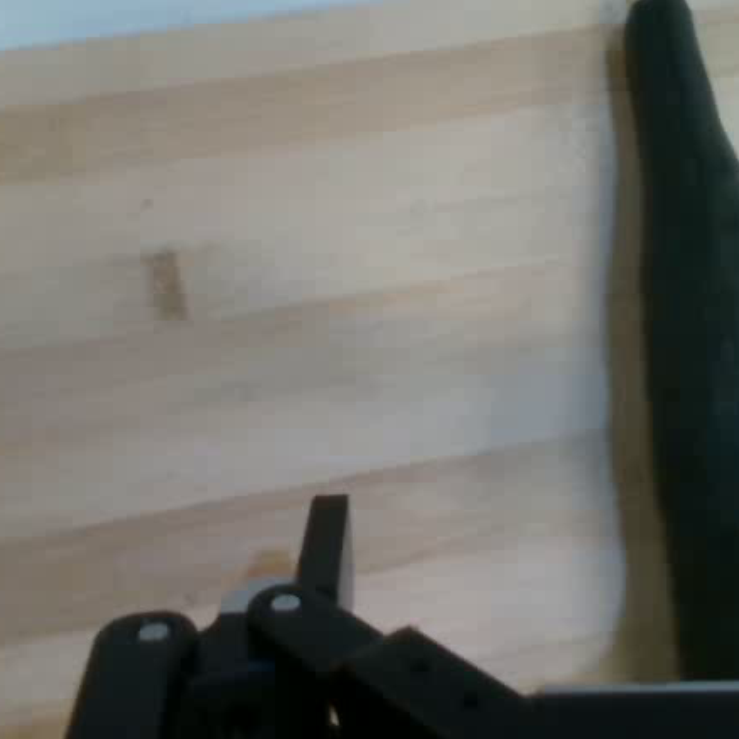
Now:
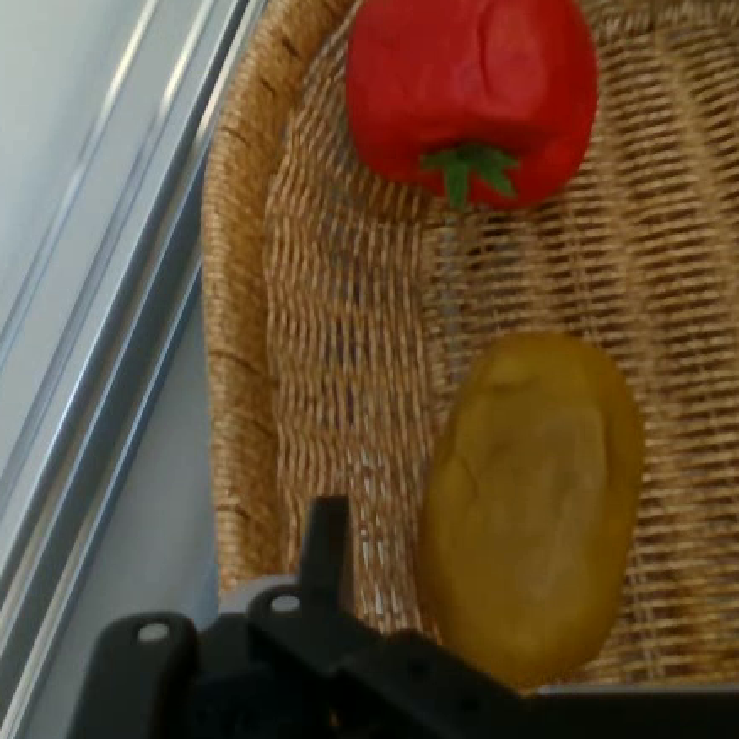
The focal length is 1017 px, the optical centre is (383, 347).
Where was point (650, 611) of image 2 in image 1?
out of view
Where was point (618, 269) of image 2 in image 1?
out of view
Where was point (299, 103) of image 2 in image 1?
out of view
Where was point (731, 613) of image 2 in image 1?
out of view
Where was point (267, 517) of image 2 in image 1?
out of view
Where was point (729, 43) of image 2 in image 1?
out of view
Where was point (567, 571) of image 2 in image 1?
out of view
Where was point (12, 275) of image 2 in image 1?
out of view
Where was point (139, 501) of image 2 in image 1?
out of view
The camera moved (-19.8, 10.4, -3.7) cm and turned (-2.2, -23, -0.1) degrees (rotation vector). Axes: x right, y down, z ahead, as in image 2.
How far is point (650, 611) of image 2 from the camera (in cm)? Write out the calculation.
In image 1: out of view, so can't triangulate
Estimated depth ~ 28.3 cm
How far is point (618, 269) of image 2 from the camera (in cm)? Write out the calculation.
In image 1: out of view, so can't triangulate
Estimated depth ~ 32.1 cm
